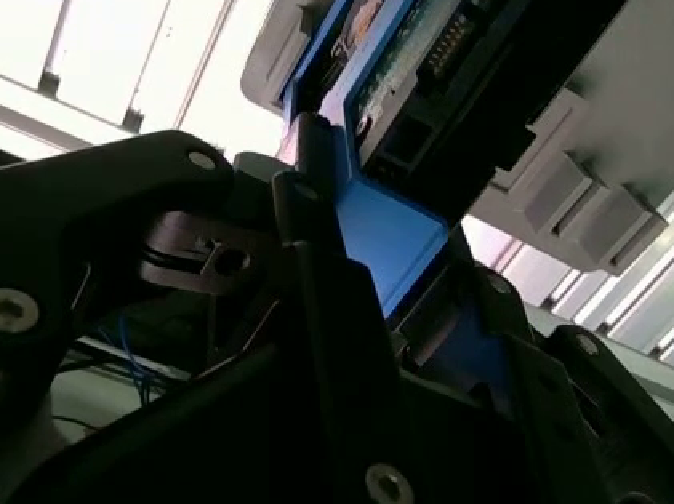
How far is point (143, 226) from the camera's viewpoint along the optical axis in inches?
3.88

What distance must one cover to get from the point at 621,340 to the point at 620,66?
0.166 m

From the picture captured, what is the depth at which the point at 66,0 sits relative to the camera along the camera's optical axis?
0.259 meters

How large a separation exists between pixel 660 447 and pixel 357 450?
0.205 feet

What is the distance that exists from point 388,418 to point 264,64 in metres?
0.222

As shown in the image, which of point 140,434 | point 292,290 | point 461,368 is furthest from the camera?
point 461,368

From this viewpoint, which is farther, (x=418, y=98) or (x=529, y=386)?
(x=418, y=98)

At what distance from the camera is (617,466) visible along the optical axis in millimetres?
105

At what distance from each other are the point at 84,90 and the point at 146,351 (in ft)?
3.265

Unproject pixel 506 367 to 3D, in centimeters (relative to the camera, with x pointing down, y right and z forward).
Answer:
(1.8, 2.6, 9.8)

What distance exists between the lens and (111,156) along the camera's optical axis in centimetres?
9.9

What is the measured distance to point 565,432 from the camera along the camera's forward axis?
0.087m

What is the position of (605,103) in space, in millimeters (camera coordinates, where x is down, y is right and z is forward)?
(-67, 120, 283)

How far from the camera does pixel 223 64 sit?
10.89 inches

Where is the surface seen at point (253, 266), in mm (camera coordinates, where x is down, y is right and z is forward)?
(2, -15, 112)

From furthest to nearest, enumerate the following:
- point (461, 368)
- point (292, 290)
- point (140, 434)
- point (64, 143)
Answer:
1. point (64, 143)
2. point (461, 368)
3. point (292, 290)
4. point (140, 434)

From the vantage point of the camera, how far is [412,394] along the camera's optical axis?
0.291 feet

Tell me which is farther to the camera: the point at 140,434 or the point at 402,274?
the point at 402,274

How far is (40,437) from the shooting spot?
6.9cm

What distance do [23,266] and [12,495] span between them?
2.6 cm

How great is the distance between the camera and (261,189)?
0.392ft

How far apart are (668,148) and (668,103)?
0.89 inches

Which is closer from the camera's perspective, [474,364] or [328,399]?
[328,399]
